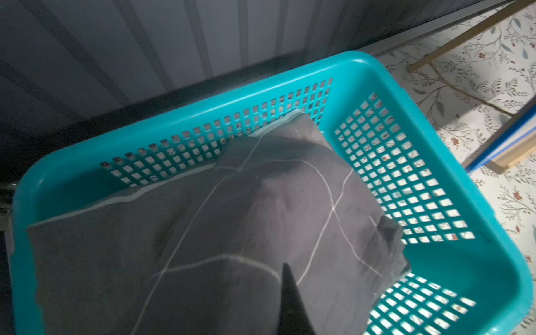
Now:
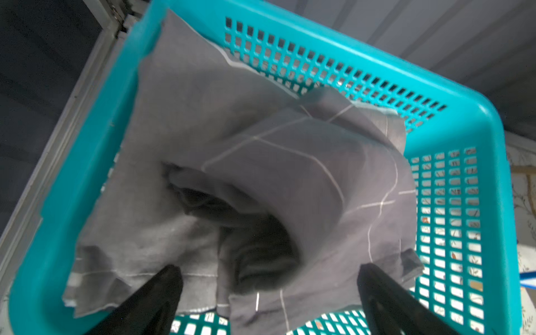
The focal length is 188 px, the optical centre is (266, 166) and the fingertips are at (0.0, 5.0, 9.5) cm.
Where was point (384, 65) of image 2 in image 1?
[261, 92]
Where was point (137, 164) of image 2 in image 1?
out of view
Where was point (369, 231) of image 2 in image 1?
[344, 234]
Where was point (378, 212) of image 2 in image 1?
[336, 217]
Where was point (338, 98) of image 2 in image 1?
[243, 143]
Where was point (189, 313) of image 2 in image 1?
out of view
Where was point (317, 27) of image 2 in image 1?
[182, 110]
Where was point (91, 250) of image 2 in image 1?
out of view
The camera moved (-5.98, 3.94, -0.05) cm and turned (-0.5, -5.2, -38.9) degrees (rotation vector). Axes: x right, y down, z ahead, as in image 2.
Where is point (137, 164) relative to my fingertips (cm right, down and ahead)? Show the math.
Same point in image 1: out of view, so can't triangulate
Depth by eye ≈ 11.3 cm
Right of the camera = (x - centre x) * depth / focal length = (137 - 266) * 11.3 / 188 = -7.8 cm
Down from the camera = (y - centre y) * depth / focal length = (164 - 166) * 11.3 / 188 = -0.1 cm
Offset = (right, down, depth) - fingertips = (-7.8, -0.1, 11.3) - (0.0, 5.0, 9.5) = (-7.8, -5.1, 1.8) cm
Between the fingers? no
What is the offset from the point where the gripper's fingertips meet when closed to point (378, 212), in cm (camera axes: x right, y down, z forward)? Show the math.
Same point in image 1: (336, 217)
Lens distortion: small
Without the rotation = (336, 217) rotated by (0.5, 5.2, 38.9) degrees = (305, 256)
Parallax in x = 305 - 378 = -73 px
Pixels from centre = 305 - 266 = 39 px
Depth = (focal length * move right - pixels from centre * move ahead) / parallax = (188 * (-5.98) - 39 * (-0.05)) / (-73) = (-1124.24 - (-1.95)) / (-73) = -1122.29 / (-73) = 15.4 cm
Right of the camera ≈ 9.2 cm
Down from the camera ≈ 3.4 cm
Offset = (right, down, depth) - fingertips = (9.2, 3.4, 15.4) - (0.0, 5.0, 9.5) = (9.2, -1.6, 5.9) cm
Between the fingers? no
